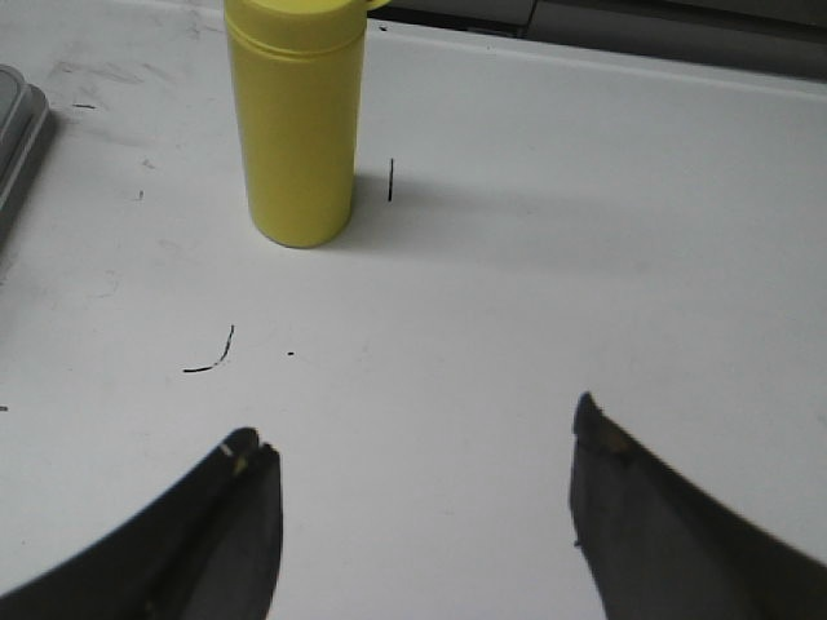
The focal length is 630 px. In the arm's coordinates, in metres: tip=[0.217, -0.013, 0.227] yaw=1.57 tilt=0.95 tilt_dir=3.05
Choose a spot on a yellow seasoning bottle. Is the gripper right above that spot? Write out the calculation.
Yellow seasoning bottle: at (297, 51)
Where the gripper would land: below the image
Error right in the image ≈ -0.043 m
Error up in the image ≈ 0.198 m
Image right, in the arm's axes = (cos(yaw), sin(yaw)) = (cos(1.57), sin(1.57)) = (0.001, 1.000)
Image up, in the arm's axes = (-sin(yaw), cos(yaw)) = (-1.000, 0.001)
Move = error right × image right + error up × image up = -0.043 × (0.001, 1.000) + 0.198 × (-1.000, 0.001) = (-0.198, -0.043) m
Target = tip + move = (0.217, -0.013) + (-0.198, -0.043) = (0.019, -0.056) m
Length of the move = √((-0.198)² + (-0.043)²) = 0.203 m
Lined up (within 0.02 m)? 0.203 ≥ 0.02, so no
